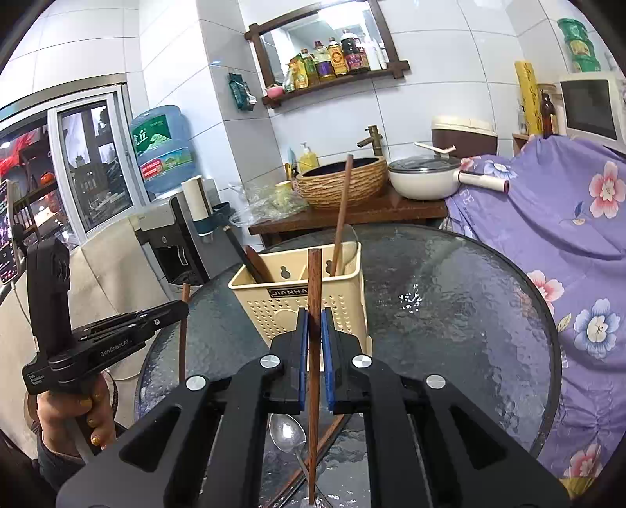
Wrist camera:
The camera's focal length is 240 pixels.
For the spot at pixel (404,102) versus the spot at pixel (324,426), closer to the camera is the spot at pixel (324,426).
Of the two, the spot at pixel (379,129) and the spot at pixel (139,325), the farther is the spot at pixel (379,129).
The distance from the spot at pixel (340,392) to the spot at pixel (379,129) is 122 centimetres.
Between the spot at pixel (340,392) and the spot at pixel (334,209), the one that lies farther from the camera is the spot at pixel (334,209).
